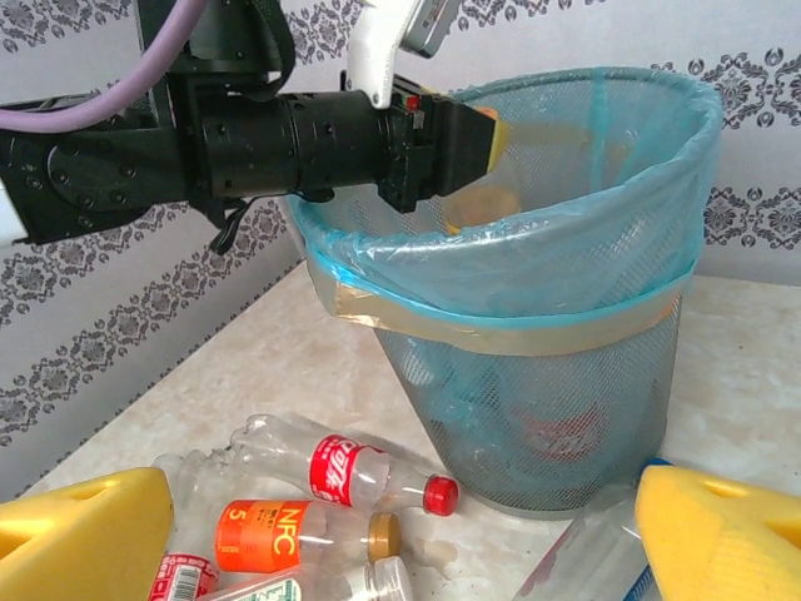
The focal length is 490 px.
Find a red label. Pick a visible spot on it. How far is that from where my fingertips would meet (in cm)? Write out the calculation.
Where the fingertips would meet: pixel (404, 491), depth ≈ 9.3 cm
Red label: pixel (334, 456), depth ≈ 43.3 cm
Ahead = object depth - fingertip depth = 43.3 - 9.3 = 34.0 cm
Right of the fingertips ≈ -5.9 cm
Down from the fingertips ≈ 9.7 cm
Straight-line distance = sqrt(ahead^2 + right^2 + down^2) = sqrt(34.0^2 + (-5.9)^2 + 9.7^2) = 35.8 cm
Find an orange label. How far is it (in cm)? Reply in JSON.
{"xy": [257, 539], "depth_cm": 39.7}
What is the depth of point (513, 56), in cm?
55.6
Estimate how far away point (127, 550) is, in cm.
8.0
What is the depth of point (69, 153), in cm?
21.4
